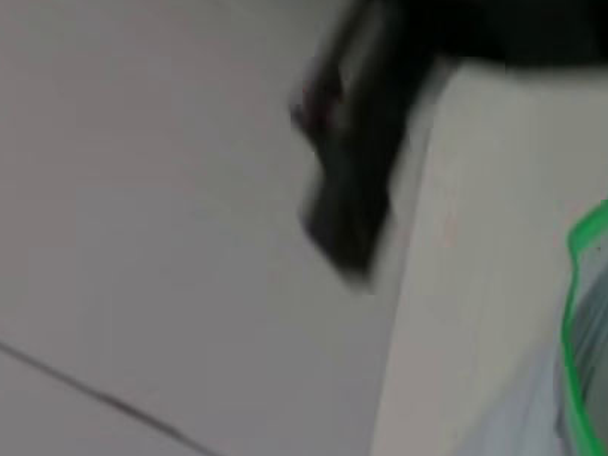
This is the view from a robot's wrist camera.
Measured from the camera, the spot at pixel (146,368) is 546 mm away.
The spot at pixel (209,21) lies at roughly 784 mm from the camera.
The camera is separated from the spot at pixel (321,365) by 612 mm.
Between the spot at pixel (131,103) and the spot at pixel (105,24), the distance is 80 mm.
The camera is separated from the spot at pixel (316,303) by 647 mm.
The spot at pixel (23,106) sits 624 mm from the camera.
